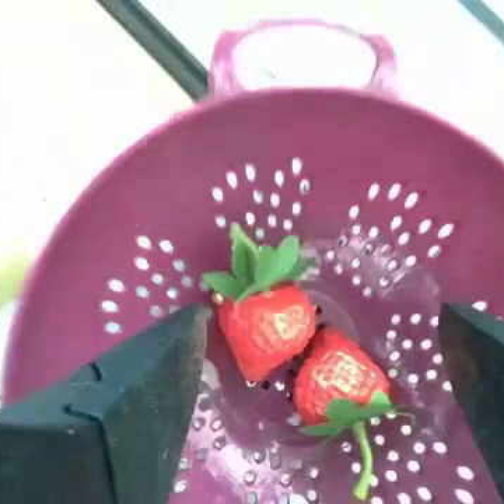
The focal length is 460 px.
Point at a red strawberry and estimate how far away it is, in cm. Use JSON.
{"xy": [266, 308], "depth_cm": 15.9}
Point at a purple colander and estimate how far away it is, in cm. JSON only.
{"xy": [335, 167], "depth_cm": 15.8}
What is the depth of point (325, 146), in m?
0.152
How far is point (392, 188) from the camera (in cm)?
16.3
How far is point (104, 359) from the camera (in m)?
0.076
